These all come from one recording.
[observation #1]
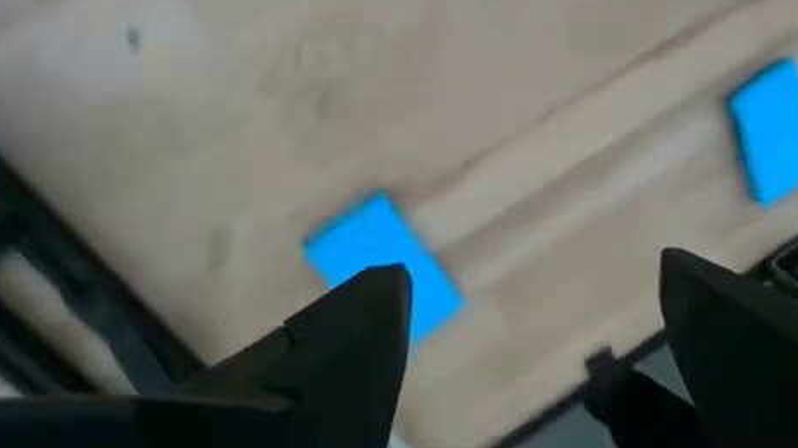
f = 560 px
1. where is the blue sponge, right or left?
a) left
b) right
b
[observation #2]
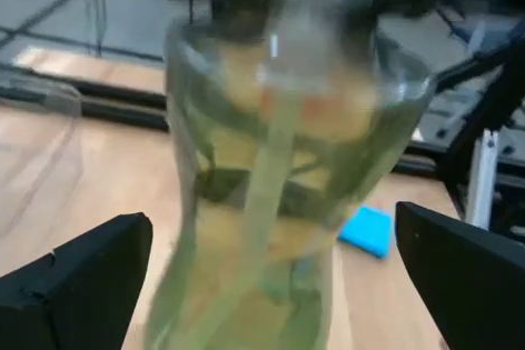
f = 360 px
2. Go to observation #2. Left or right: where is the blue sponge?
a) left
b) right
b
